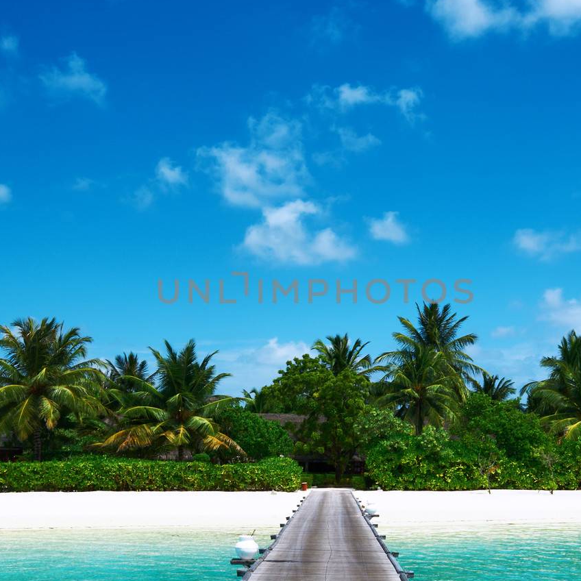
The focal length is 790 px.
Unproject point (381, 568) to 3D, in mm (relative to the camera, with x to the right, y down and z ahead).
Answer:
(1502, 4594, 12939)

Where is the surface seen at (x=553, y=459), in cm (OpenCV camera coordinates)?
(1062, 687, 3151)

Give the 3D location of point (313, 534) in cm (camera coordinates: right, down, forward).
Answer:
(51, 534, 1713)

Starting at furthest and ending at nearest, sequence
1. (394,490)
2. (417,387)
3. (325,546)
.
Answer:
(417,387), (394,490), (325,546)

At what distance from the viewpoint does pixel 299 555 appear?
1435 centimetres

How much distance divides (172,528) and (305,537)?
26.2 feet

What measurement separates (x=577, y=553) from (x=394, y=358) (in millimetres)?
19866

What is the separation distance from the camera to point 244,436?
35149 millimetres

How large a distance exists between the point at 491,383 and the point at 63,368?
2997 cm

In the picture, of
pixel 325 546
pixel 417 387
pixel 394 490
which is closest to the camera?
pixel 325 546

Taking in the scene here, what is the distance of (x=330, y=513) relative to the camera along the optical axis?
70.9 ft

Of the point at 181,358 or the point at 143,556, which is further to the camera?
the point at 181,358

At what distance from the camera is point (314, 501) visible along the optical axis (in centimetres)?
2606

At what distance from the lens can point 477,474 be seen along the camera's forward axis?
3095cm

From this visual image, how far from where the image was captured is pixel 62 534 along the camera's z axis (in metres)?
22.1

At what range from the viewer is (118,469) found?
29289 millimetres

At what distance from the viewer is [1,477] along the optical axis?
28.4 meters

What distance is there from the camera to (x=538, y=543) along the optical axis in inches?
806

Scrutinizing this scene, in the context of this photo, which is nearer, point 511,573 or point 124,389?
point 511,573

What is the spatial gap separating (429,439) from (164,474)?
1042 centimetres

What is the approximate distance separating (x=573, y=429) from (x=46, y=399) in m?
24.1

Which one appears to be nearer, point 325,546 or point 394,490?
point 325,546

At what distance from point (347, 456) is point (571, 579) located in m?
22.6
